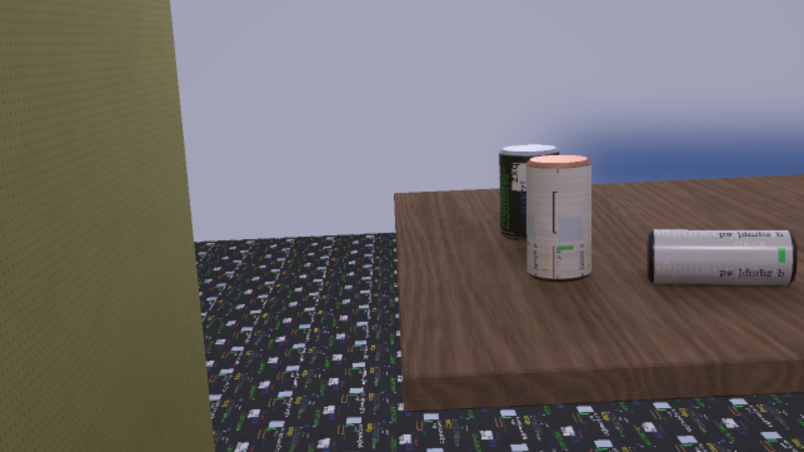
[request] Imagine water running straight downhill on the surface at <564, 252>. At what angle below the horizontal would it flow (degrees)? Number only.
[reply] 90
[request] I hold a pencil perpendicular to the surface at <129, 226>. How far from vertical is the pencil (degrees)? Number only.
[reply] 90
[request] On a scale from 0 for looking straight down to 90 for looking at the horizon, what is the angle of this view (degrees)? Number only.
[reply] 78
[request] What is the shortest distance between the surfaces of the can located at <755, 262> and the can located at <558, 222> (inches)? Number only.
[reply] 2.2
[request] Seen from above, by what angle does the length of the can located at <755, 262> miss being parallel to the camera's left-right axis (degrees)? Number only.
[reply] 13
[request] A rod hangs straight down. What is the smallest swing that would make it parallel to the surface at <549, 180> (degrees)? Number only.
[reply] 0
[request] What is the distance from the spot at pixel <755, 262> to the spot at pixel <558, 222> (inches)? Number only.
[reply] 7.4
